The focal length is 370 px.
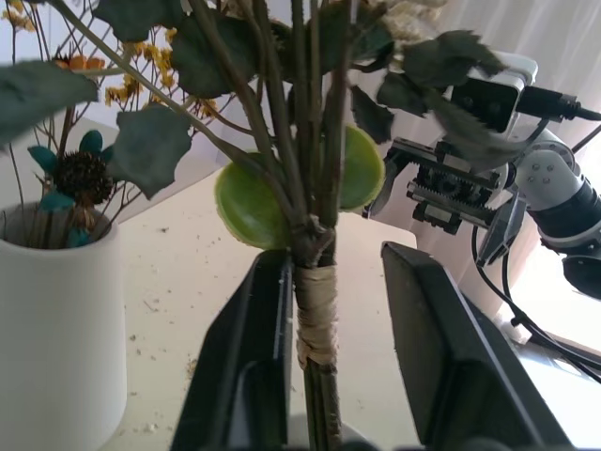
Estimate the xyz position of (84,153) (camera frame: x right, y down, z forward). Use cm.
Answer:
(-10.0, -3.4, 17.0)

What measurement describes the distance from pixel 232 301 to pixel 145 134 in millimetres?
56

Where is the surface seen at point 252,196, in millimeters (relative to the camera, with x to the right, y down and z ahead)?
(-13, -8, 99)

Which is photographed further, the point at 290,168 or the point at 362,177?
the point at 362,177

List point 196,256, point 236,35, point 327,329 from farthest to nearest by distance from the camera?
point 196,256 → point 327,329 → point 236,35

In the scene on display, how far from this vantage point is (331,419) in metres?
0.10

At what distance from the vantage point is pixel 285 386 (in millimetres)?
65

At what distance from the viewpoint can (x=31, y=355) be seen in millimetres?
172

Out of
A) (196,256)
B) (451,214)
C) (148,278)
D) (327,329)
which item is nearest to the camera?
(327,329)

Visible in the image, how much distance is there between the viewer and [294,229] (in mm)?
92

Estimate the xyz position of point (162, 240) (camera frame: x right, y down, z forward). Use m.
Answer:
(-0.166, 0.014, 0.446)

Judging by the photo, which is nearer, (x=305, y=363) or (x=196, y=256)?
(x=305, y=363)

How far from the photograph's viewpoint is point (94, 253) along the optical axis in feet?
0.56

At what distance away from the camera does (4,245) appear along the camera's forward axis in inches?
6.09

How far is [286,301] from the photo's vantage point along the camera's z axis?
0.07 m

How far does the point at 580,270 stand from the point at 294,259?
0.34m

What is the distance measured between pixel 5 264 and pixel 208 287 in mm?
242

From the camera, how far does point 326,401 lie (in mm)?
104

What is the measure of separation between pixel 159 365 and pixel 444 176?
25.6cm

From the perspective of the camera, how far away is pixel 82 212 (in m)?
0.18

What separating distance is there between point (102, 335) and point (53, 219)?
6.6 cm

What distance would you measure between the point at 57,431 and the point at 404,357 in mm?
203

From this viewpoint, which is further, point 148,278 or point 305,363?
point 148,278
